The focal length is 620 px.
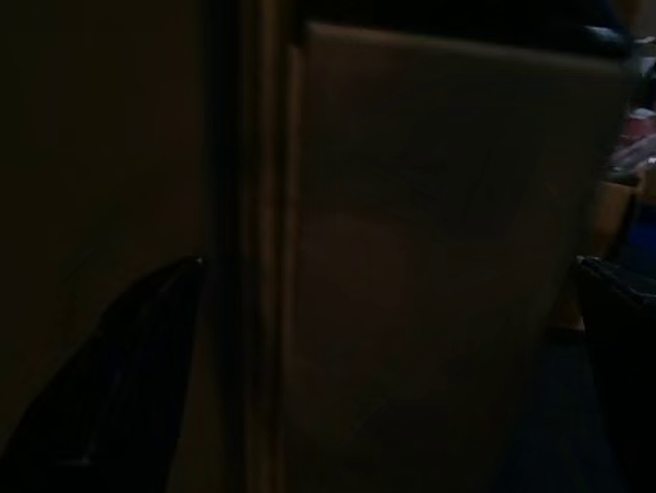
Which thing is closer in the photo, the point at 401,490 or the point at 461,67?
the point at 461,67

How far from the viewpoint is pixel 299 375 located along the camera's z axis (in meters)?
0.102

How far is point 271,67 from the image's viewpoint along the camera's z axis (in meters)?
0.078

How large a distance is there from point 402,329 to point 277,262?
21mm

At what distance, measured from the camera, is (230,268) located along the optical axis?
9.8cm

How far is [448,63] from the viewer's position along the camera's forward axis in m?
0.069

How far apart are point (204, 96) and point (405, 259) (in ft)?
0.120

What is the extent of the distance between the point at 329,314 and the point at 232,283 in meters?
0.017

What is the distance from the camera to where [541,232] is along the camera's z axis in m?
0.081

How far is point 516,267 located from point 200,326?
5.2 centimetres

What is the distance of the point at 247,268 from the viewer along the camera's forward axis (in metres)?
0.093

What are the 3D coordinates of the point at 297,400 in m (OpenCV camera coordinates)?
(-0.005, 0.028, 0.114)

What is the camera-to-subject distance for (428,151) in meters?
0.077

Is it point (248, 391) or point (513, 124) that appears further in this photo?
point (248, 391)

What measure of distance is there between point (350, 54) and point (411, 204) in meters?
0.022

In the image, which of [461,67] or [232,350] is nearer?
[461,67]

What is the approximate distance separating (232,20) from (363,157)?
24 millimetres

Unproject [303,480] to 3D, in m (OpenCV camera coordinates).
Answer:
(-0.005, 0.048, 0.131)

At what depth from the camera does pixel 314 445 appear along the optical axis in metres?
0.124

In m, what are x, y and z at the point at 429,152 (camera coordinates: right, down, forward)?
(0.013, -0.012, 0.077)

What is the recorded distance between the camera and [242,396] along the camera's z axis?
0.125m
